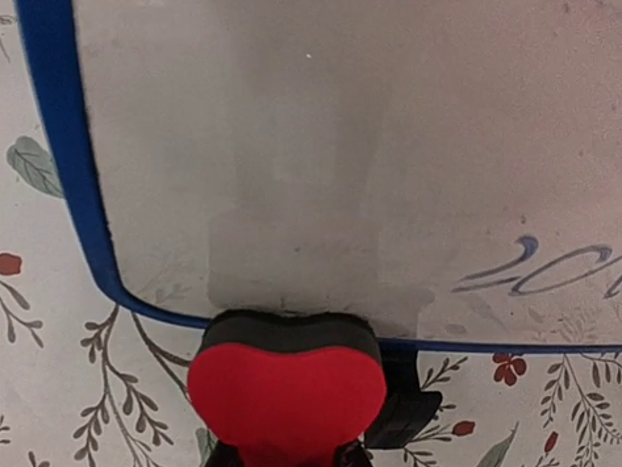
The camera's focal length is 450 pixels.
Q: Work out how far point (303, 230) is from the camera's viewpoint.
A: Around 6.8 centimetres.
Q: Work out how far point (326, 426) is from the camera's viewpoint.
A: Around 8.2 centimetres.
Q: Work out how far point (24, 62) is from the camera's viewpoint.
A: Around 12.2 centimetres.
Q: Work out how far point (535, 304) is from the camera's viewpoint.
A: Around 9.1 centimetres.
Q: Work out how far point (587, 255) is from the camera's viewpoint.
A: Around 7.5 centimetres.
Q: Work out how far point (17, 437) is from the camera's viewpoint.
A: Around 11.9 centimetres.
